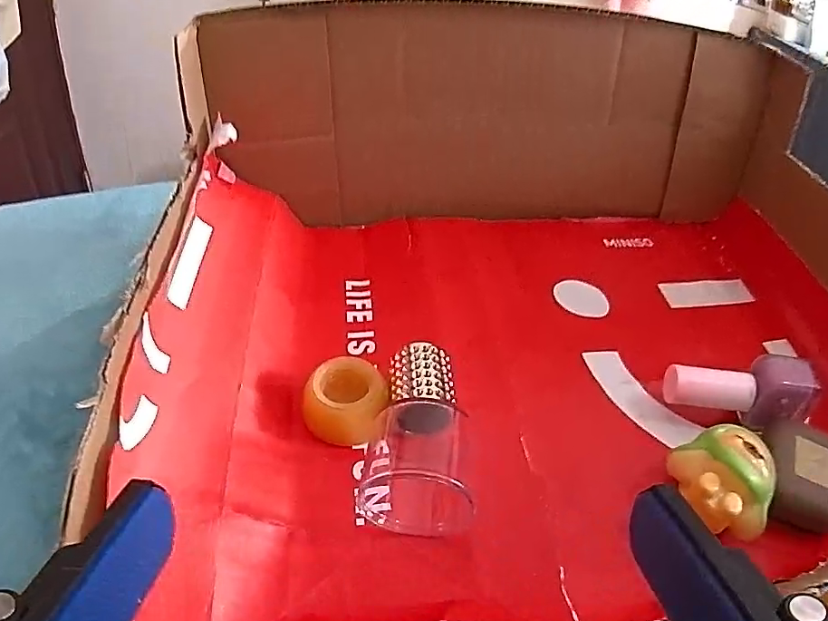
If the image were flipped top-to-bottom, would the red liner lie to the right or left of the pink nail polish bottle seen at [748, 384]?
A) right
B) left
B)
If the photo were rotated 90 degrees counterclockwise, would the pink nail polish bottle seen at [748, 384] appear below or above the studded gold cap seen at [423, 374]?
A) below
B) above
B)
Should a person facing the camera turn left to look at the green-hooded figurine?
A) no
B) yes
B)
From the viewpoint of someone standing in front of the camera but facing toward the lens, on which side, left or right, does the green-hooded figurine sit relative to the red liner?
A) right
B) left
B)
